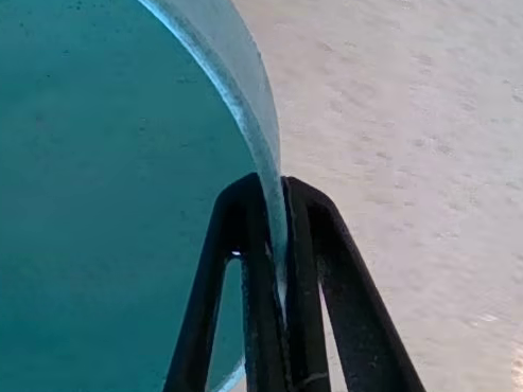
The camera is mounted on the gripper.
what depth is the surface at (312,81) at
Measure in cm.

34.6

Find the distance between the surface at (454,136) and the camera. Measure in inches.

13.8

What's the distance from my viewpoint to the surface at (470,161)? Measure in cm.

35.4

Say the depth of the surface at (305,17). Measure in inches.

13.2

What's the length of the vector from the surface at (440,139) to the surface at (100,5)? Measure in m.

0.242

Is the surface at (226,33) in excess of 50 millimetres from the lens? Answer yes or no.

Yes

